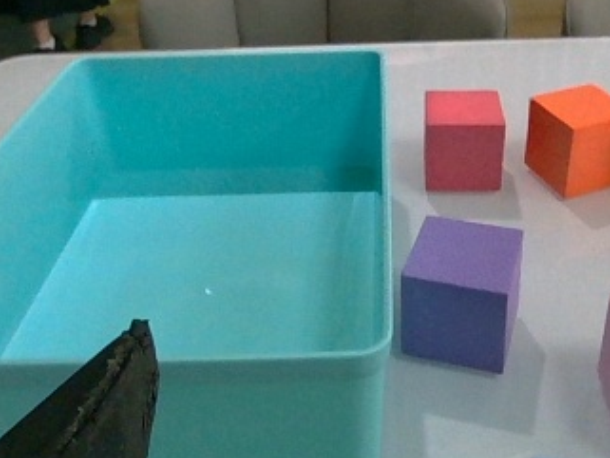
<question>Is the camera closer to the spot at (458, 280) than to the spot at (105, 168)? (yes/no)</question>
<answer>Yes.</answer>
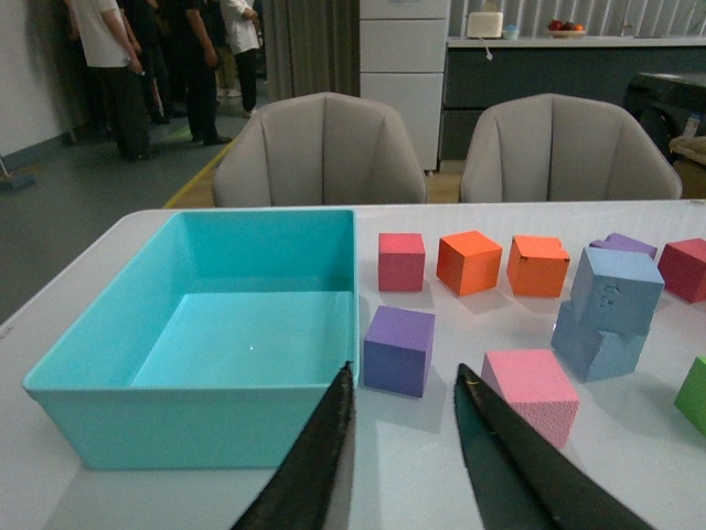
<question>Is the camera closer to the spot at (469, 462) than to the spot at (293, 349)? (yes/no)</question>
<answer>Yes.</answer>
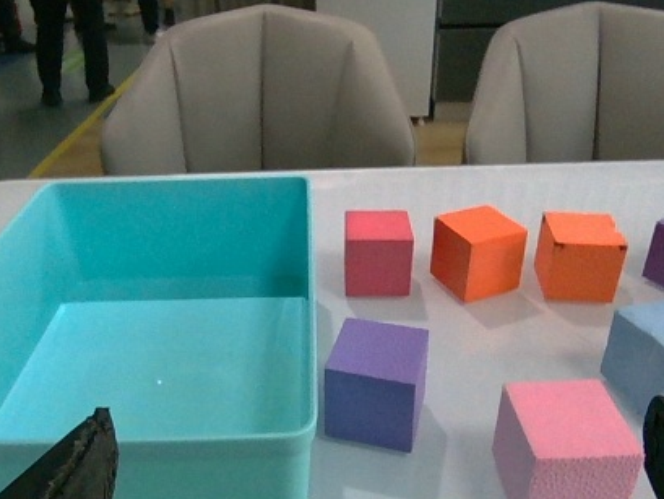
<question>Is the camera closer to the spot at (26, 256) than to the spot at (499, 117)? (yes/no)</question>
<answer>Yes.</answer>
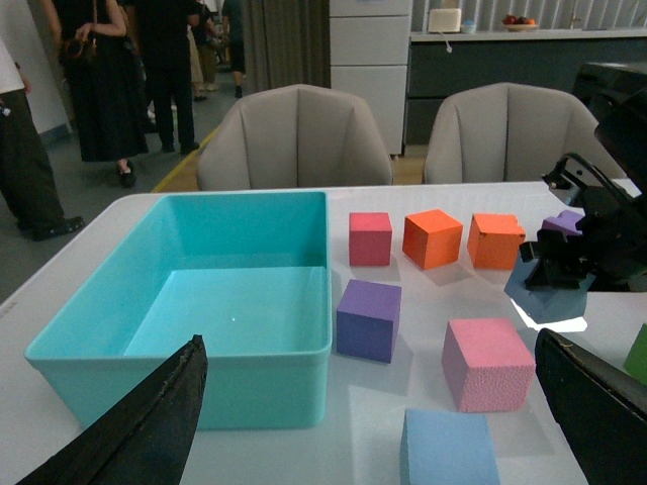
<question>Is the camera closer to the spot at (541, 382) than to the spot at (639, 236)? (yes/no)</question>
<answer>Yes.</answer>
